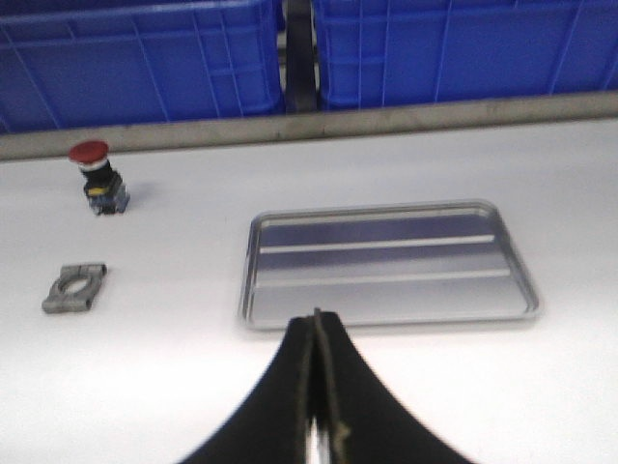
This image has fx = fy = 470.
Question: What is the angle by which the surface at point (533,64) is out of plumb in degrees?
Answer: 10 degrees

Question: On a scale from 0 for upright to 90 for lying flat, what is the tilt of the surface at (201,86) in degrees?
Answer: 9 degrees

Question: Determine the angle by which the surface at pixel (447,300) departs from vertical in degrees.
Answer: 89 degrees

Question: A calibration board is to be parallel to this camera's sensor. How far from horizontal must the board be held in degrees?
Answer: 49 degrees

